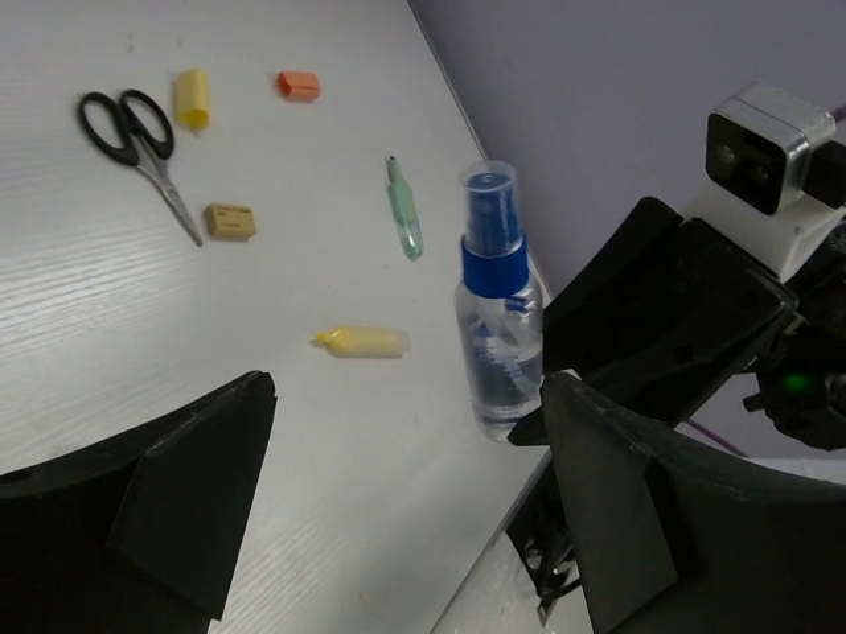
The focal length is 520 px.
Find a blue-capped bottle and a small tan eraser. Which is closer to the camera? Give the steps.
Blue-capped bottle: at (497, 296), depth ≈ 17.3 cm
Small tan eraser: at (228, 221), depth ≈ 37.5 cm
Compare the depths: 17.3 < 37.5
Answer: blue-capped bottle
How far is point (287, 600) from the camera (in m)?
0.33
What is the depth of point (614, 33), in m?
0.65
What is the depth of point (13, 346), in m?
0.27
